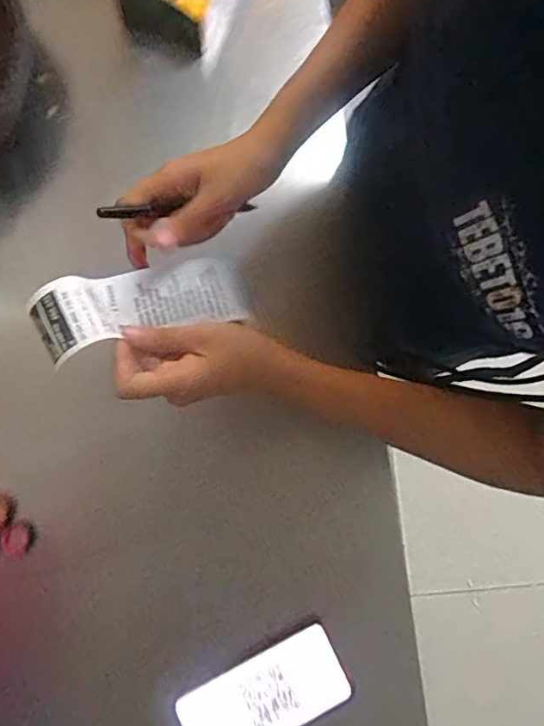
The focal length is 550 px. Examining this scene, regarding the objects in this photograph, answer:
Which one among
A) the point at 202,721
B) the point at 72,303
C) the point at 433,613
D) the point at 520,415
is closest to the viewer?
the point at 72,303

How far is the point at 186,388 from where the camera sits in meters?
0.396

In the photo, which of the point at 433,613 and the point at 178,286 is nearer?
the point at 178,286

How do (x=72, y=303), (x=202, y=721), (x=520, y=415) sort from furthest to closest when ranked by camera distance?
1. (x=202, y=721)
2. (x=520, y=415)
3. (x=72, y=303)

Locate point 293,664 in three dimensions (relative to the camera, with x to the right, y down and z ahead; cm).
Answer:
(1.9, 28.9, 54.9)

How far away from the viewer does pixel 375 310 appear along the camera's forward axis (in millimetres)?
597

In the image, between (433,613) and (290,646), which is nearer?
(290,646)

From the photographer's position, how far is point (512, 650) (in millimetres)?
1531

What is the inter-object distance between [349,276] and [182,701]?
447mm

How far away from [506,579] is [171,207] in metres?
1.264

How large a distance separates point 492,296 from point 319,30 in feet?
1.862

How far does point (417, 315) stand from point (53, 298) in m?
0.374

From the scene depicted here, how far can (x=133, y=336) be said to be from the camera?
39.9 cm

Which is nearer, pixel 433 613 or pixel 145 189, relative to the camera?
pixel 145 189

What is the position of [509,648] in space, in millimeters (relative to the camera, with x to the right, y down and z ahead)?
(623, 749, 1537)

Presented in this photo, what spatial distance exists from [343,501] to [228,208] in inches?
20.07

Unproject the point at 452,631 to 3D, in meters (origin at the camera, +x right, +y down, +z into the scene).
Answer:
(0.492, 0.734, 1.585)

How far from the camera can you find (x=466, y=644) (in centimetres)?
154.9

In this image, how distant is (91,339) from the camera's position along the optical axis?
367mm

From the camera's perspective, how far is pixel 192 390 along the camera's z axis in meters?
0.399

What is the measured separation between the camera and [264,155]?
0.406 metres

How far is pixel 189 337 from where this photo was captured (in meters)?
0.408

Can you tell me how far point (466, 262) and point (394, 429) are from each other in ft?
0.565
